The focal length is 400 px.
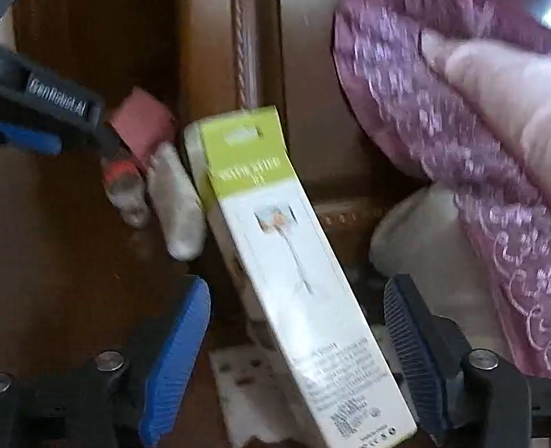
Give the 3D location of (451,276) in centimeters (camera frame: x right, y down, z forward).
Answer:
(10.5, 3.3, 22.3)

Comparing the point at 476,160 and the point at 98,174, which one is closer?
the point at 476,160

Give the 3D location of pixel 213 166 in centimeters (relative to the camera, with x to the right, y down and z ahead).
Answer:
(-3.6, -3.3, 22.9)

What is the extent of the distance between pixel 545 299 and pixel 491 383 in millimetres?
146

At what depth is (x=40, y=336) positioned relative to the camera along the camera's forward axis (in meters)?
0.196

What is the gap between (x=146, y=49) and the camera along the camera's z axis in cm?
36.2

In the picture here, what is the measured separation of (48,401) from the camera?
68mm

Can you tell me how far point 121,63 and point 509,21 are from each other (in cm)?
37.4

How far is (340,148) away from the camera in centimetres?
29.2

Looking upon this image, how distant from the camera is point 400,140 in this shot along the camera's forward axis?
10.70 inches

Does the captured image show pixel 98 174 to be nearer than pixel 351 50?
No

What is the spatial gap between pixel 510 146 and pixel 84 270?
290 millimetres

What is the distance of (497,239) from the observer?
19.8 cm

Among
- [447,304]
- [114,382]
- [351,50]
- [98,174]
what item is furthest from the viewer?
[98,174]

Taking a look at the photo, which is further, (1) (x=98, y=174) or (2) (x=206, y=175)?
(1) (x=98, y=174)

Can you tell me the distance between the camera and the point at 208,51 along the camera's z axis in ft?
0.831

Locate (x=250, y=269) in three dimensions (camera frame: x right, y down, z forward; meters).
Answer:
(-0.014, 0.025, 0.213)

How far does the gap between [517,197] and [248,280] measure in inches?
6.53

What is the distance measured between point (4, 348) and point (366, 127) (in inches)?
11.28

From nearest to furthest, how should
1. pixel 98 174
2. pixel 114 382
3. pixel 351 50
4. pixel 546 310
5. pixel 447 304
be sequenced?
1. pixel 114 382
2. pixel 546 310
3. pixel 447 304
4. pixel 351 50
5. pixel 98 174

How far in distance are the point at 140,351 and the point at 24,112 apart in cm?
14.8

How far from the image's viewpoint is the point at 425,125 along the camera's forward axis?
0.852ft

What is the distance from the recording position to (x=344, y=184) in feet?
0.983
